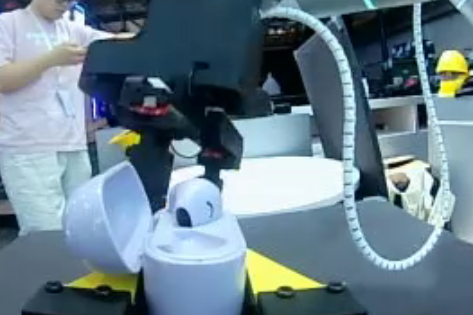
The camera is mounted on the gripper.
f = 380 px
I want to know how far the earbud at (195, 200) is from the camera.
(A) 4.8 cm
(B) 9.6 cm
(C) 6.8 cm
B
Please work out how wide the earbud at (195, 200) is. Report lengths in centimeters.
1.4 cm
